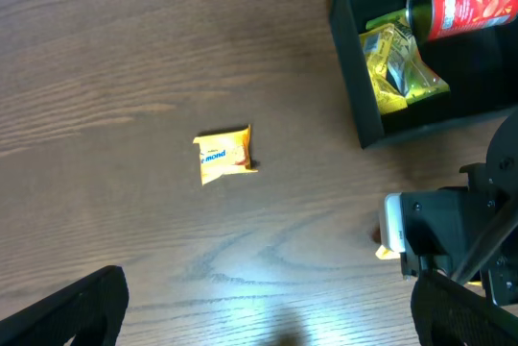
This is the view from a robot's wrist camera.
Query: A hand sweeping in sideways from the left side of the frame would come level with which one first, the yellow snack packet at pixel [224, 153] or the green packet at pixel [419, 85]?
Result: the yellow snack packet
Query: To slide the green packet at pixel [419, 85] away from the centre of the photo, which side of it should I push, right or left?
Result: left
